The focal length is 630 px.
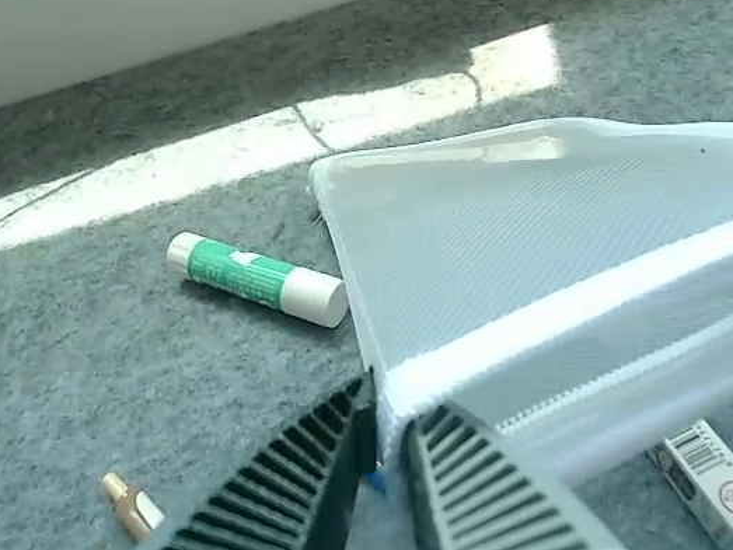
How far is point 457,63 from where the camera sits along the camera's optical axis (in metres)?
0.367

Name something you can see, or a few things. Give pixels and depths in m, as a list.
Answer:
- zipper (621, 364): 0.116 m

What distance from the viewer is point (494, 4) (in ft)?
1.331

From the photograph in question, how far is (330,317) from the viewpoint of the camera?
246 millimetres

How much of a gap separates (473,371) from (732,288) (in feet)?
0.177

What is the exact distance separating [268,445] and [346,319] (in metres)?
0.157

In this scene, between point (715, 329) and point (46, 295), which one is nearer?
point (715, 329)

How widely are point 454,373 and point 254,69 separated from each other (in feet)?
1.082

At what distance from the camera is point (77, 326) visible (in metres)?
0.279

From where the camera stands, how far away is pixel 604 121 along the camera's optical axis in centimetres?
30.8

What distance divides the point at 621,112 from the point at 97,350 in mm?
269

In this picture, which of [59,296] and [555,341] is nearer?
[555,341]

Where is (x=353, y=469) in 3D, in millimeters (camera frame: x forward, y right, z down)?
(108, -2, 33)

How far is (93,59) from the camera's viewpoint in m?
0.415

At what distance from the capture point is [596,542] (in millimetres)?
77

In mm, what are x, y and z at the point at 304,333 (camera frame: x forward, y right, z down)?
(257, -25, 24)

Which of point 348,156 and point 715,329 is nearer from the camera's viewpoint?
point 715,329

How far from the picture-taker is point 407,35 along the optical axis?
0.397 m
